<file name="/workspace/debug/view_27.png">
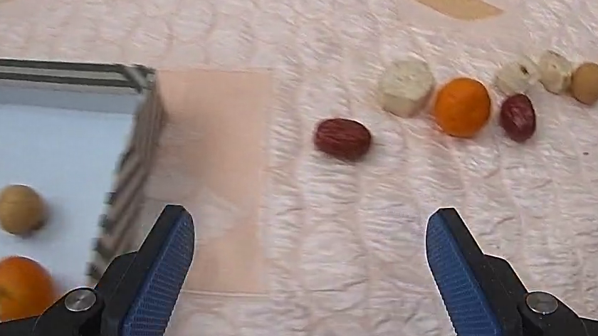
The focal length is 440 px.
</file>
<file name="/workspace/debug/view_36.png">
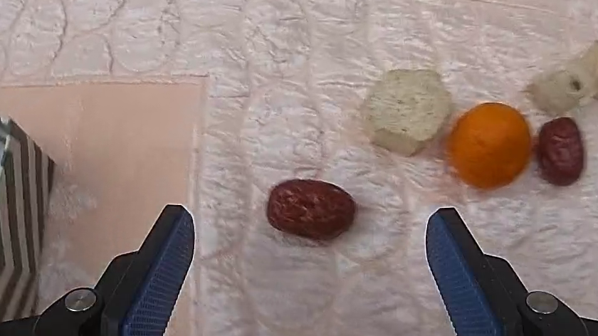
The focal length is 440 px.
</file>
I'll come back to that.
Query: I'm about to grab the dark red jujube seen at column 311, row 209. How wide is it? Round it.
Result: 2 cm
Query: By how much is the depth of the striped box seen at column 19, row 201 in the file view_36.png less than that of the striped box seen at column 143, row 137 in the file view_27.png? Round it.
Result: 8 cm
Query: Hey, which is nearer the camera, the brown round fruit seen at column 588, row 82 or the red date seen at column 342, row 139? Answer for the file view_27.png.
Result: The red date
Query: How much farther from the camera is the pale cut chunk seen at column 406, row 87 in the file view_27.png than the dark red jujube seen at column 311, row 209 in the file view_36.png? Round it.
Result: 10 cm
